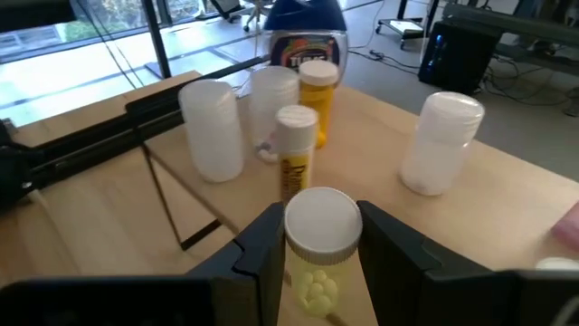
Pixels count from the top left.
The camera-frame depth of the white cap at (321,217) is 10 cm.
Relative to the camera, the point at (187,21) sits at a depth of 357 cm.
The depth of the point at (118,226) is 35 cm.
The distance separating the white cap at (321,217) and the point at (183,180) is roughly 14 cm.
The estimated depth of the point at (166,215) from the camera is 36 cm.
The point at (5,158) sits 36 cm from the camera.
